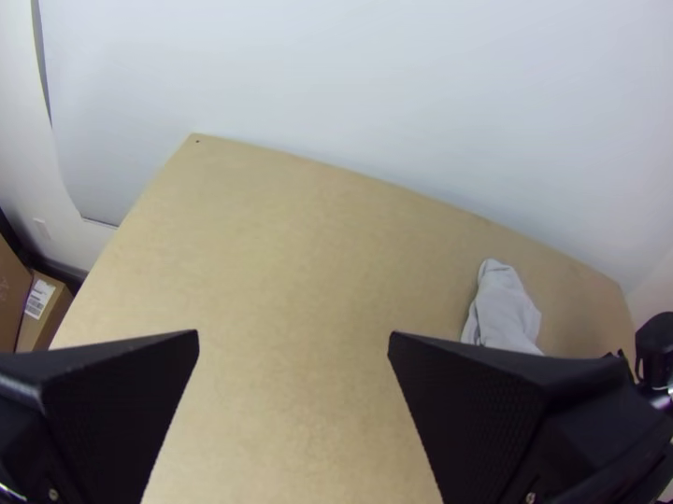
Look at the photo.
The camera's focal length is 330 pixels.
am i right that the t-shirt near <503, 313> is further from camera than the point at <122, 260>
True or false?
True
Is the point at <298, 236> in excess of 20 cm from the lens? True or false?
True
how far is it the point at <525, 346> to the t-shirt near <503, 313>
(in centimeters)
5.8 cm
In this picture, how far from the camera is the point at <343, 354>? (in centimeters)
36.1 cm
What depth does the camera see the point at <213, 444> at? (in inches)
10.0 in
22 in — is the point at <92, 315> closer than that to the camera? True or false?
True
